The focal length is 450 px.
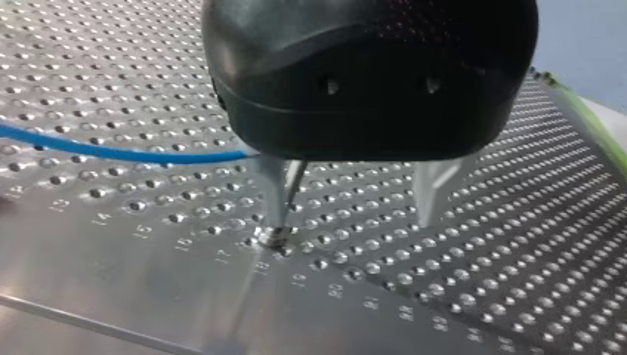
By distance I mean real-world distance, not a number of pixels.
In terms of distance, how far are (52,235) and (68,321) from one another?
4.6cm

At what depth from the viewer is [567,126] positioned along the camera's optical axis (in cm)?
61.3

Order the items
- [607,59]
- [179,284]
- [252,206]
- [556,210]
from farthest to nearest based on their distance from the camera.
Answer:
[607,59] > [556,210] > [252,206] > [179,284]

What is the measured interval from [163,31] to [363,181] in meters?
0.232

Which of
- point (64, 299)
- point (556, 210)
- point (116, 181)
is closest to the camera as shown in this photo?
point (64, 299)

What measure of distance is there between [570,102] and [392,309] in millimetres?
644

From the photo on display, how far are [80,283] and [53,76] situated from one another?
173 millimetres

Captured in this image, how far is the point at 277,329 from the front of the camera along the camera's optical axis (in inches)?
7.98

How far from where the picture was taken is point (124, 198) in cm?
23.1

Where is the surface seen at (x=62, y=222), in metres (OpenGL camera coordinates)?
(-0.117, -0.016, -0.207)

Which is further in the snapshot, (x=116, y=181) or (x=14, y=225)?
(x=116, y=181)

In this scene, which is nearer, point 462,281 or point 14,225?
point 14,225

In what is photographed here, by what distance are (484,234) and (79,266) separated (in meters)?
0.259

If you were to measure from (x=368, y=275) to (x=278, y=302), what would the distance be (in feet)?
0.194

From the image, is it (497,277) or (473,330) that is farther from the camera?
(497,277)

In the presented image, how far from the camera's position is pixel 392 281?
9.95 inches

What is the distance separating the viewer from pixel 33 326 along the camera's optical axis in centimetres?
16.7

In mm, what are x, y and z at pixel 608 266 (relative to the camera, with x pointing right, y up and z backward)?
(226, -62, -351)

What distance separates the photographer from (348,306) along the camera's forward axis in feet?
0.747

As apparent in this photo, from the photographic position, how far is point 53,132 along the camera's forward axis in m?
0.252

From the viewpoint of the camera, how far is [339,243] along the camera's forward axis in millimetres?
262

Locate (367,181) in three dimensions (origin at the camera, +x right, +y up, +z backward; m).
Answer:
(0.036, 0.005, -0.326)

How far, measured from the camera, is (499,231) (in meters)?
0.337
